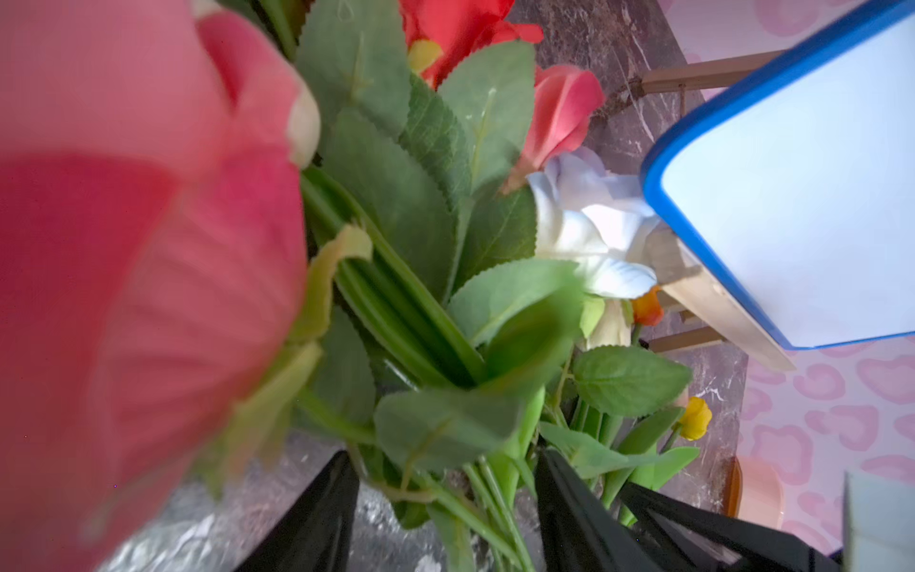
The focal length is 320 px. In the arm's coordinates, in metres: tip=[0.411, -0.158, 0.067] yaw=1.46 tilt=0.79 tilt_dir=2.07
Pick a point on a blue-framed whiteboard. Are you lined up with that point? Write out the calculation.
Blue-framed whiteboard: pixel (779, 175)
Where the gripper would land if it went straight down: (366, 407)
Offset right in the image ≈ 0.076 m
Offset up in the image ≈ 0.080 m
Image right, in the arm's axes = (cos(yaw), sin(yaw)) = (cos(1.46), sin(1.46)) = (0.111, 0.994)
Image up, in the arm's axes = (-sin(yaw), cos(yaw)) = (-0.994, 0.111)
Move = offset right · image right + offset up · image up = 0.076 · (0.111, 0.994) + 0.080 · (-0.994, 0.111) = (-0.071, 0.084) m
New position = tip + move = (0.411, -0.158) + (-0.071, 0.084) = (0.340, -0.074) m
Length of the move = √((-0.071)² + 0.084²) = 0.110 m
Lined up (within 0.02 m)? 0.110 ≥ 0.02, so no
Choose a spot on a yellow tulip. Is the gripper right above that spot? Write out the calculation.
Yellow tulip: pixel (697, 415)
Where the gripper would land if it went straight down: (366, 407)
Offset right in the image ≈ 0.334 m
Offset up in the image ≈ -0.084 m
Image right, in the arm's axes = (cos(yaw), sin(yaw)) = (cos(1.46), sin(1.46)) = (0.111, 0.994)
Image up, in the arm's axes = (-sin(yaw), cos(yaw)) = (-0.994, 0.111)
Move = offset right · image right + offset up · image up = 0.334 · (0.111, 0.994) + (-0.084) · (-0.994, 0.111) = (0.121, 0.323) m
New position = tip + move = (0.411, -0.158) + (0.121, 0.323) = (0.532, 0.165) m
Length of the move = √(0.121² + 0.323²) = 0.345 m
Lined up (within 0.02 m)? 0.345 ≥ 0.02, so no
